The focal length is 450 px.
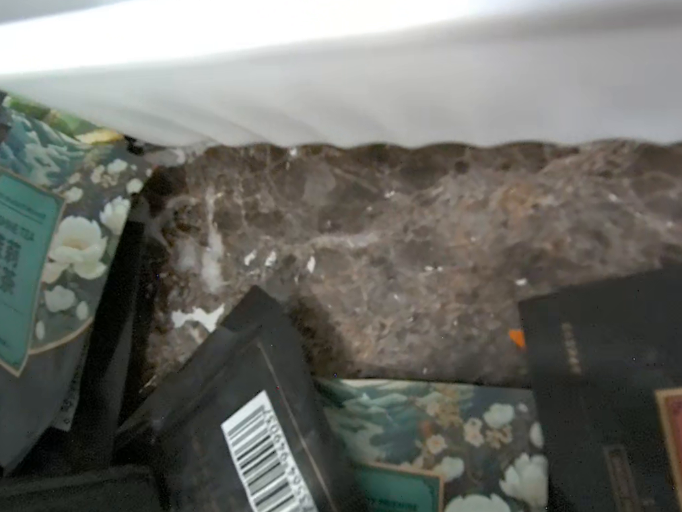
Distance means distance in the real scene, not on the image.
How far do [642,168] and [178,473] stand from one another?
0.434ft

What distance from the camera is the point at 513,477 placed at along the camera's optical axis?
9.0 cm

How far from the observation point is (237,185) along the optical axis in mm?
129

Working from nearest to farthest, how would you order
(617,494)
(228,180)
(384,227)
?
(617,494) < (384,227) < (228,180)

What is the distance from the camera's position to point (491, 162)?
10.2cm

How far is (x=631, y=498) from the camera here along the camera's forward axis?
0.267 ft

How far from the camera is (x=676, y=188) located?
8.7 cm

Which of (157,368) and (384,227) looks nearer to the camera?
(384,227)

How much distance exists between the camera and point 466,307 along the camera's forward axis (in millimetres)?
100

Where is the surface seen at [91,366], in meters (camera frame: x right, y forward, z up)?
(-0.070, 0.128, -0.030)

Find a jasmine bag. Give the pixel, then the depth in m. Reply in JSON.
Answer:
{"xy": [480, 451], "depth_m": 0.093}

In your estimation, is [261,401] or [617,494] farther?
[261,401]

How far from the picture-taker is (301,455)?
0.106 meters

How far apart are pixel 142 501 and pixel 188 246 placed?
0.218 ft

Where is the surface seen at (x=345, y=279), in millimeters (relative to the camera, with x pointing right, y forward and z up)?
(1, 113, -6)

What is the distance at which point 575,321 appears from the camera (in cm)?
9.0

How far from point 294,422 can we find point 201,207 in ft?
0.207

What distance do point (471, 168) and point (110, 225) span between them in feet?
0.312

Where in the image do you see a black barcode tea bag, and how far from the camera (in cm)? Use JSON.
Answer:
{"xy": [271, 471], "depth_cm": 10.9}
